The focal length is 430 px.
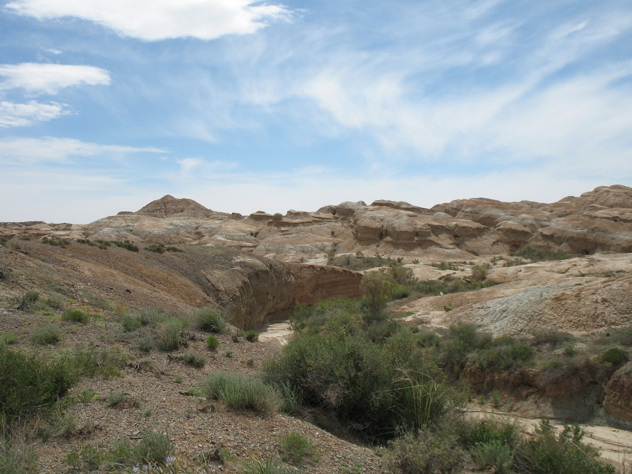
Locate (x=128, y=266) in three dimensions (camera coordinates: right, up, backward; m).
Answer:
(-8.85, -1.40, -20.20)

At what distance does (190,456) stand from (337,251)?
176 feet

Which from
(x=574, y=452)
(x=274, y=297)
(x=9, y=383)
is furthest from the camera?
(x=274, y=297)

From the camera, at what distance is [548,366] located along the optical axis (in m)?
12.4

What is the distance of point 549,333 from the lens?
13.8 metres

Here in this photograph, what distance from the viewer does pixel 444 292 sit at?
28.4 metres

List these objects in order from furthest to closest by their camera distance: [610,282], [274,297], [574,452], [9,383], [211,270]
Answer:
[274,297]
[211,270]
[610,282]
[574,452]
[9,383]

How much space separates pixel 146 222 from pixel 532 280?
5779 centimetres

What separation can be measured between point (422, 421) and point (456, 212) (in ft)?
226

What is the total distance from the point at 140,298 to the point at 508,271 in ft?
82.8

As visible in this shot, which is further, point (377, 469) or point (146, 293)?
point (146, 293)

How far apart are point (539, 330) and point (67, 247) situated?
66.3 feet

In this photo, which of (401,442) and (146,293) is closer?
(401,442)

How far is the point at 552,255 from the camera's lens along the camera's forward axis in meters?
48.4

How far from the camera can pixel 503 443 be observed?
7.01 meters

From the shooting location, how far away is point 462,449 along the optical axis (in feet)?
20.5

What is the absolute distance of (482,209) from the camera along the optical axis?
220ft

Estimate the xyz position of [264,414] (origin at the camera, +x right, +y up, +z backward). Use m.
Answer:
(-0.72, -2.49, -6.08)

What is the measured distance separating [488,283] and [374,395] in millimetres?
23757

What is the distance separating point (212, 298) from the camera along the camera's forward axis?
71.5 feet

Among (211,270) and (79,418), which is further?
(211,270)

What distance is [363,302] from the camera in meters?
20.5

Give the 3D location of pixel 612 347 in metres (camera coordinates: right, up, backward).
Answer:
(8.03, -3.00, -11.89)
